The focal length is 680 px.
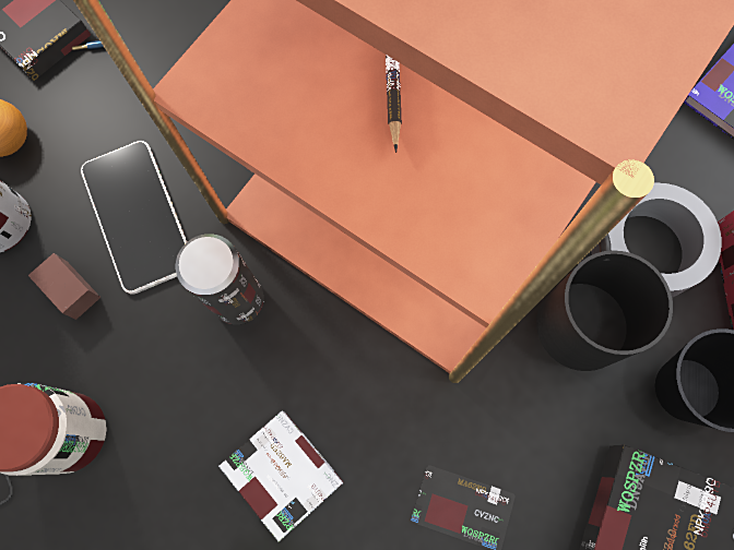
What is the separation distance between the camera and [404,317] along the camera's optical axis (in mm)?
666

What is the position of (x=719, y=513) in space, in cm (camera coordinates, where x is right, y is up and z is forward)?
(30.5, -20.7, 58.7)

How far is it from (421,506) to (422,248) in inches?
11.90

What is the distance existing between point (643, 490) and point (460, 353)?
0.200m

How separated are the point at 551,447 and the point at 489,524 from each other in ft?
0.302

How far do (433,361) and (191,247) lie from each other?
0.848 feet

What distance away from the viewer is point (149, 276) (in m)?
0.687

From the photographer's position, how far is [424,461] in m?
0.642

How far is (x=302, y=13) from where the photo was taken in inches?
19.20

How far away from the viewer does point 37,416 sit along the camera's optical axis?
54.9 centimetres

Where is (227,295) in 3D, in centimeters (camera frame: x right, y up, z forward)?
(-11.8, -1.7, 57.3)

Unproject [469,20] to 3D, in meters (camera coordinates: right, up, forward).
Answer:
(0.032, 0.080, 0.213)

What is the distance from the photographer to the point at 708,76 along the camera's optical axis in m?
0.729

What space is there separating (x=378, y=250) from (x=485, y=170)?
0.298 feet

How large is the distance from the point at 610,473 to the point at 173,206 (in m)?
0.502

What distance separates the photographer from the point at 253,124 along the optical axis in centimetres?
46.5

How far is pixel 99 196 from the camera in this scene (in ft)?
2.332

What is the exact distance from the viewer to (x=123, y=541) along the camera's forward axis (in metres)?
0.627
